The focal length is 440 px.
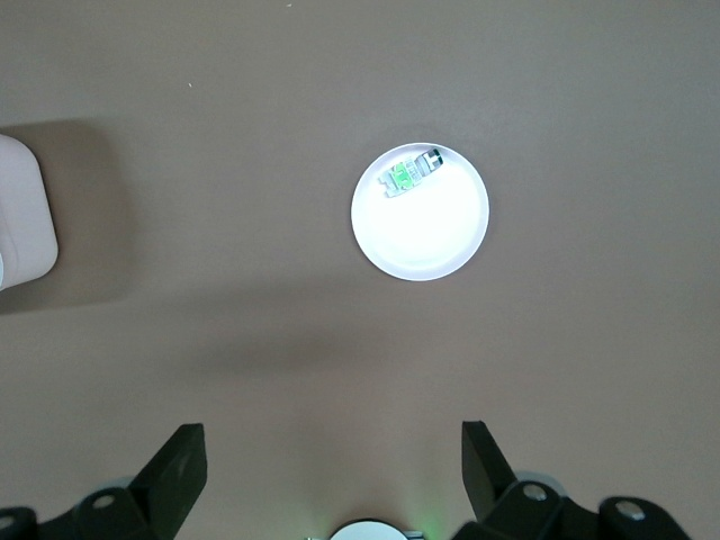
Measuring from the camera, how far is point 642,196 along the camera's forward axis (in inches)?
23.16

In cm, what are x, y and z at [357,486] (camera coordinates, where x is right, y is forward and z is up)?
(-0.8, 67.3, -33.4)

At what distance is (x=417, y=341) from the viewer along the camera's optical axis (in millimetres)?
631

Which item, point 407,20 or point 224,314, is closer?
point 407,20

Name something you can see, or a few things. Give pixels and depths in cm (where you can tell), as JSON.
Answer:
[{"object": "tiny clear-and-green component", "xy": [405, 177]}, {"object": "white box", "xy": [23, 214], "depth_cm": 55.0}, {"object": "pale pink plate", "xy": [422, 242], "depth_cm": 60.4}]

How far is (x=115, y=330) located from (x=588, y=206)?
0.699 metres

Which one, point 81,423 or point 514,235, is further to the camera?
point 81,423

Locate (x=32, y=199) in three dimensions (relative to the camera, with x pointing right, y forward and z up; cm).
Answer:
(-43.8, 57.1, 9.6)

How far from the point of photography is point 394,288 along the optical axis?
61.8 centimetres

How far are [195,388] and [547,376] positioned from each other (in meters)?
0.523

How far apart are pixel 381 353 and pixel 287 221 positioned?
23.4 cm

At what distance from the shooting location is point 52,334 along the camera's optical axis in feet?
2.107

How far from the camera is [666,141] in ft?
1.887

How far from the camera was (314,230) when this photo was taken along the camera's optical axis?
60.7cm

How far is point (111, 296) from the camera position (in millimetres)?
630

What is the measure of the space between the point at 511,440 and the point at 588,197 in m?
0.372

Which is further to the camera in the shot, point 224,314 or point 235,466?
point 235,466

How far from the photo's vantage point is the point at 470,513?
0.677 meters
